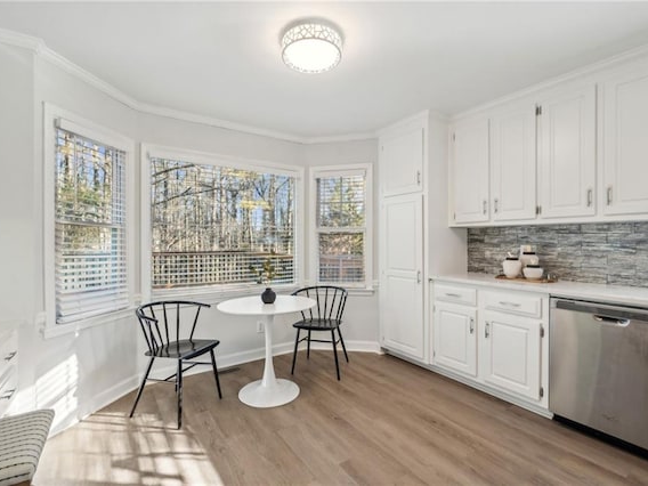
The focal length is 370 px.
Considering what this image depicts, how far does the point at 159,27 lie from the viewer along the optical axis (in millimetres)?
2076

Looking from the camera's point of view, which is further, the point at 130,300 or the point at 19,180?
the point at 130,300

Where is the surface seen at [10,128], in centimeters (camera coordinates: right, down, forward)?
(-186, -68, 213)

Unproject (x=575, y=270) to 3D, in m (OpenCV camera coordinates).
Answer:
(1.98, 0.22, 2.99)

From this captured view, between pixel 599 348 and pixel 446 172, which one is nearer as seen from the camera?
pixel 599 348

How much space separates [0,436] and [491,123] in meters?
3.73

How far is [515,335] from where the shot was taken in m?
2.77

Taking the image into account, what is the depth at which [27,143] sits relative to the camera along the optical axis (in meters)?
2.18

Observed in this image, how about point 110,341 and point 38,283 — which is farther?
point 110,341

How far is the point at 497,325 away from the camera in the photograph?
2.88m

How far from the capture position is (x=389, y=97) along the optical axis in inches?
121

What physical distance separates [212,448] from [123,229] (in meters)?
1.81

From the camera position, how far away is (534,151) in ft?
9.65

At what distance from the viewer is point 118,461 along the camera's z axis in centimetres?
209

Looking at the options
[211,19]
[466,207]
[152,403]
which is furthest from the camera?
[466,207]

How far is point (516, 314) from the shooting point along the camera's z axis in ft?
9.08

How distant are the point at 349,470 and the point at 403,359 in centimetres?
179

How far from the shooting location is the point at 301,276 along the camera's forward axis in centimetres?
404

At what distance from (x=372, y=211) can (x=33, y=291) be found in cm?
297

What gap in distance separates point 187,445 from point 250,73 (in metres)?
2.50

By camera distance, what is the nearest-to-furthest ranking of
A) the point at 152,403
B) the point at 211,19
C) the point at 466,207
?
the point at 211,19
the point at 152,403
the point at 466,207

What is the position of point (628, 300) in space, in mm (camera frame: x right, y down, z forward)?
(1788, 340, 2238)

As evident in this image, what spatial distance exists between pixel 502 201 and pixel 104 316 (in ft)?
10.8
